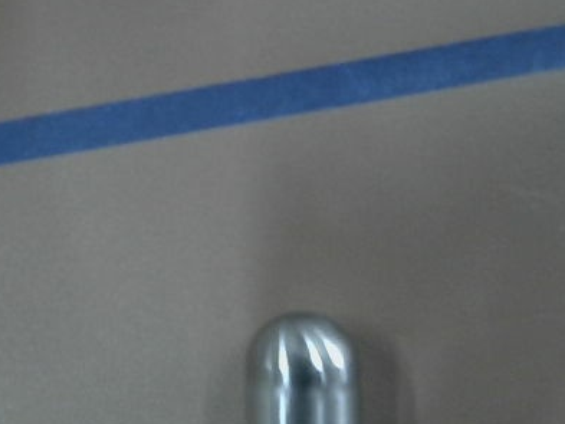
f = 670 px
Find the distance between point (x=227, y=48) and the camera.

~0.150 metres

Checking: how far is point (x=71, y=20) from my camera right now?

~0.149 metres

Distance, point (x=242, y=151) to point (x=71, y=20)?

~0.049 metres

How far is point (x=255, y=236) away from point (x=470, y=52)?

~0.064 metres

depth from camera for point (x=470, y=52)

~0.150 metres

